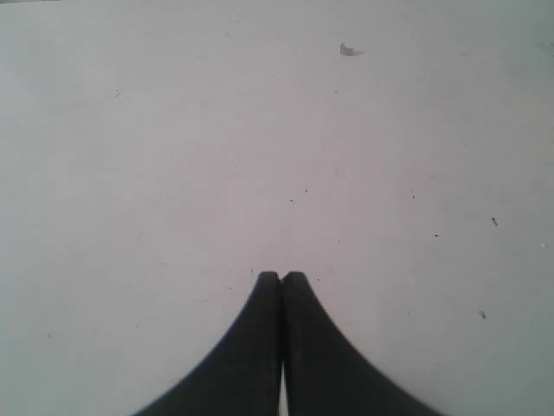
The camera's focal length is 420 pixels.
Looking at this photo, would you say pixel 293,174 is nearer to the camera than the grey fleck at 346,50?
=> Yes
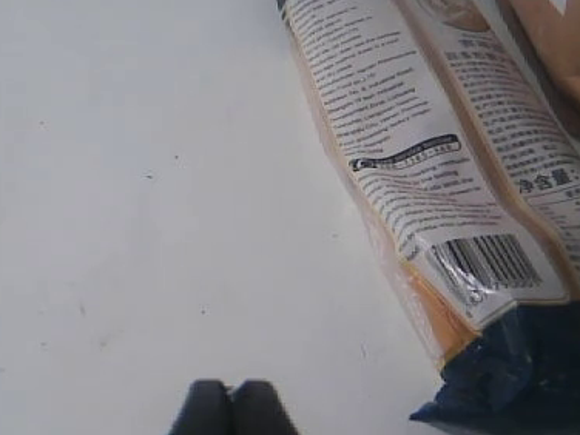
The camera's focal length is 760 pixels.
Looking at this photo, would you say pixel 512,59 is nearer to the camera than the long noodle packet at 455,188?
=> No
